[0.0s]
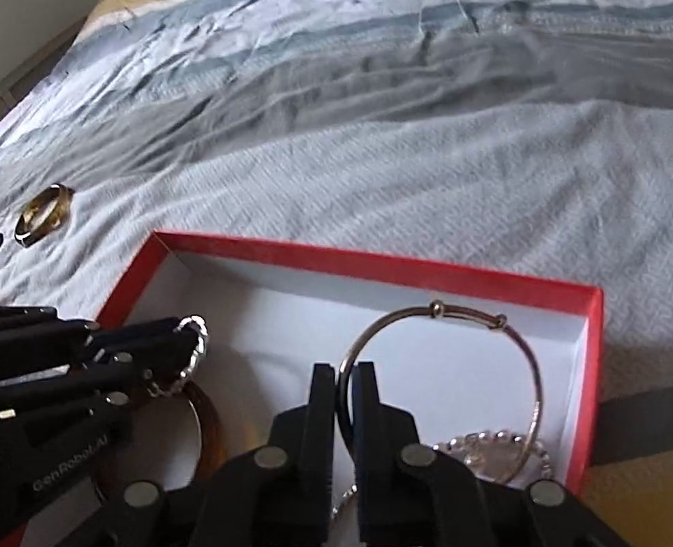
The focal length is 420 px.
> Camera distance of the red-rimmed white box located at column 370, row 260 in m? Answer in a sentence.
The red-rimmed white box located at column 370, row 260 lies at roughly 0.150 meters from the camera.
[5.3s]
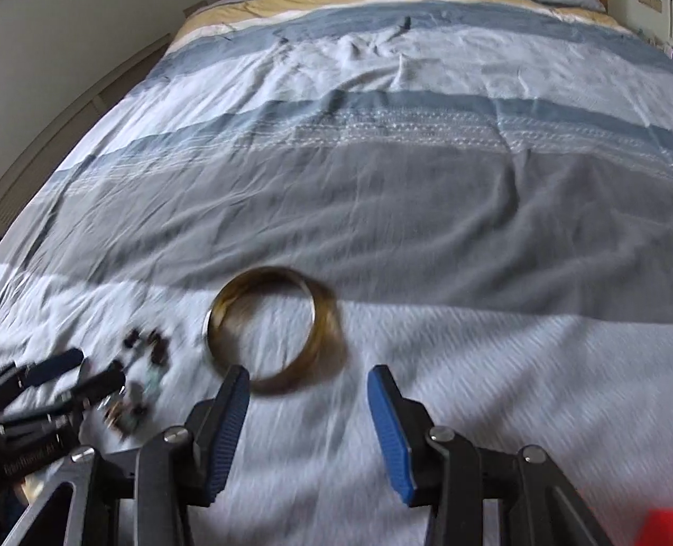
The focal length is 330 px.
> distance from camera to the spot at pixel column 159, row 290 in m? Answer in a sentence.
Along the camera's viewing axis, the spot at pixel column 159, row 290 is 0.220 meters out.
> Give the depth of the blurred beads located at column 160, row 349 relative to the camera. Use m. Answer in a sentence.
The camera sees the blurred beads located at column 160, row 349 at a depth of 0.186 meters.
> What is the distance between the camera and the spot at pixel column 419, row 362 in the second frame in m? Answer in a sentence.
The spot at pixel column 419, row 362 in the second frame has a depth from the camera of 0.154 meters.
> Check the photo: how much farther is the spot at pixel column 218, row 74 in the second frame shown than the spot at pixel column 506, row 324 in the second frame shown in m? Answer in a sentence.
The additional distance from the camera to the spot at pixel column 218, row 74 in the second frame shown, beyond the spot at pixel column 506, row 324 in the second frame shown, is 0.382 meters.
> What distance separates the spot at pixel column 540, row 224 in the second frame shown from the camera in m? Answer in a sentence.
The spot at pixel column 540, row 224 in the second frame shown is at a depth of 0.181 meters.
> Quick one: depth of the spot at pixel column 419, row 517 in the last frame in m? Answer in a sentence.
Along the camera's viewing axis, the spot at pixel column 419, row 517 in the last frame is 0.112 meters out.
